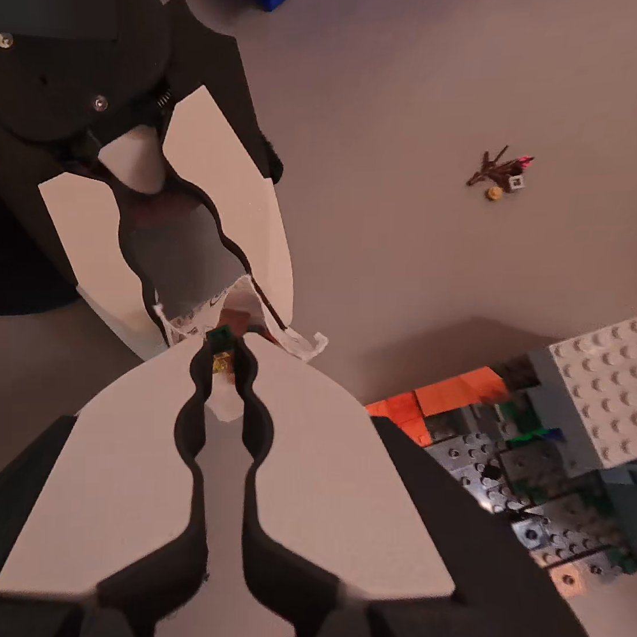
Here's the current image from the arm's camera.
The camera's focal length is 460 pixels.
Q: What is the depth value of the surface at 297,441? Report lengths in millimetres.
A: about 88 millimetres
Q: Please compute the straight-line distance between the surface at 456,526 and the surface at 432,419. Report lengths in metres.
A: about 0.210 metres
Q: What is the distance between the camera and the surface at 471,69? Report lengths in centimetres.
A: about 35.5 centimetres
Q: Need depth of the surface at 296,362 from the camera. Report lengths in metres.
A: about 0.114 metres
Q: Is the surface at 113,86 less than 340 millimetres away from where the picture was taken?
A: yep
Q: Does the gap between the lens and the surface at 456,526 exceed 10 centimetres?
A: nope
